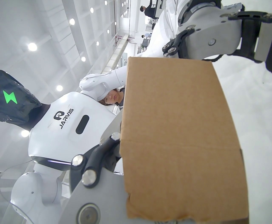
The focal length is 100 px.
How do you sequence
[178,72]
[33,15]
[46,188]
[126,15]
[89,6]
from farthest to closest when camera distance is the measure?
[126,15] > [89,6] > [33,15] > [46,188] > [178,72]

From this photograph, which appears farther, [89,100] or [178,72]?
[89,100]

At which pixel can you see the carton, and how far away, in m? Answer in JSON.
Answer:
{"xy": [180, 131], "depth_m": 0.062}

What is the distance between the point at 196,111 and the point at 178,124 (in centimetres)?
1.7

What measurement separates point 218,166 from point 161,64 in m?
0.09

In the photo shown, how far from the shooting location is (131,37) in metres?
6.31

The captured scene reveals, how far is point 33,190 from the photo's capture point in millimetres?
252

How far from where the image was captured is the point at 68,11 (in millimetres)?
3732

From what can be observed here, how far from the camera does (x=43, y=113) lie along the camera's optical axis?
1.155 ft

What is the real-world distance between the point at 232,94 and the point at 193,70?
0.30m

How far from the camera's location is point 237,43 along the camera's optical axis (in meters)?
0.10

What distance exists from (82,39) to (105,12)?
7.732 feet

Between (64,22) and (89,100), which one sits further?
(64,22)

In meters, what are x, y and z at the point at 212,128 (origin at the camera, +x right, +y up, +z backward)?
(0.052, -0.014, -0.062)

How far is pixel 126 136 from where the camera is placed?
2.37 inches

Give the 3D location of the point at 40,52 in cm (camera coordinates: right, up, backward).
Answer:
(-330.0, 189.8, -338.6)

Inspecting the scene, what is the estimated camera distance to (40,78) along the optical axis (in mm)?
3469

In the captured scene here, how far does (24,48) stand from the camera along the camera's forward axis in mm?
2942
